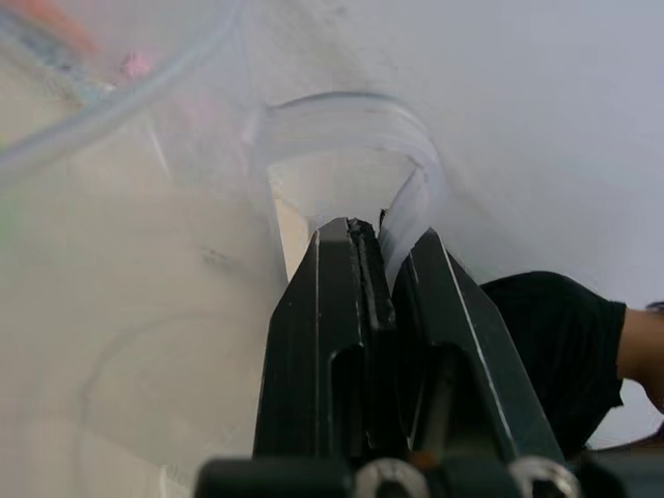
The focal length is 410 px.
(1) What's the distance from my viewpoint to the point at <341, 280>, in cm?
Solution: 6.5 centimetres
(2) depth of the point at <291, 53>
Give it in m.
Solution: 0.532 metres
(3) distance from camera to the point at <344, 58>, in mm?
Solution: 550 millimetres
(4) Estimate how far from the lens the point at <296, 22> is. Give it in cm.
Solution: 52.4 centimetres
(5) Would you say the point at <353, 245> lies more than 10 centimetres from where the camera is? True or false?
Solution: false
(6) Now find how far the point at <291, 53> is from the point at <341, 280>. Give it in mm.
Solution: 537 millimetres
